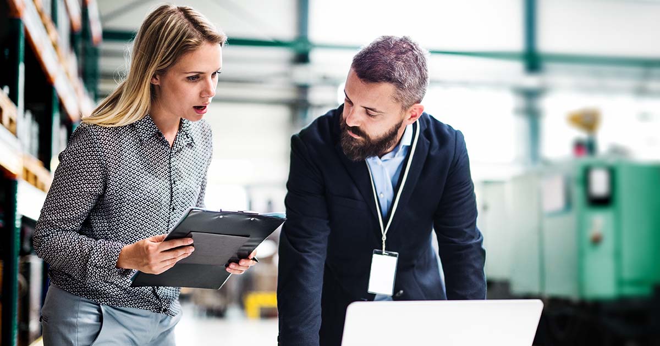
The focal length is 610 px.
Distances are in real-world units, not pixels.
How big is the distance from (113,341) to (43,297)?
1847 millimetres

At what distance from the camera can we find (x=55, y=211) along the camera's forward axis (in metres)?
1.19

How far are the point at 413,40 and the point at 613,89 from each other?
8.42m

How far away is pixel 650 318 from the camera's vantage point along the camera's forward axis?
17.2 feet

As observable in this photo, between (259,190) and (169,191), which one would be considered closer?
(169,191)

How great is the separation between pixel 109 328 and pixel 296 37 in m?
7.56

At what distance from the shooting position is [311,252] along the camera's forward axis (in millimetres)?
1517

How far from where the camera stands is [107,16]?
786 centimetres

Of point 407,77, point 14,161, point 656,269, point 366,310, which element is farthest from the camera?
point 656,269

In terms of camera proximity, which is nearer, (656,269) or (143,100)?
(143,100)

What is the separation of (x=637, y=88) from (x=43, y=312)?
9.43 m

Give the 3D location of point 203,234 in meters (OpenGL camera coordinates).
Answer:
(-0.26, -0.12, -1.24)

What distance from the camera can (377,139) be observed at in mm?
1583

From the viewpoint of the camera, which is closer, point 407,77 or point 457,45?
point 407,77

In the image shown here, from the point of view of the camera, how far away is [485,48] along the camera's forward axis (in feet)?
28.9

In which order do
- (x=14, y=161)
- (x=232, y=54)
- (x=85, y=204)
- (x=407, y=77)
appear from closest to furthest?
(x=85, y=204)
(x=407, y=77)
(x=14, y=161)
(x=232, y=54)

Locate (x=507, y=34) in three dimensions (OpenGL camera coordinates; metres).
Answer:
(2.56, 2.00, -8.81)

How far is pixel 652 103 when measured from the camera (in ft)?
30.0

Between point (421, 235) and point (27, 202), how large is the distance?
1.40 metres

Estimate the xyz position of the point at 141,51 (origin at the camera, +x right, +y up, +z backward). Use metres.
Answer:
(-0.42, 0.27, -1.34)

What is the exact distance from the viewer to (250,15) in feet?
27.5

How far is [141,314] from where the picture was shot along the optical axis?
1319mm

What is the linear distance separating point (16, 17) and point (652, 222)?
5606mm
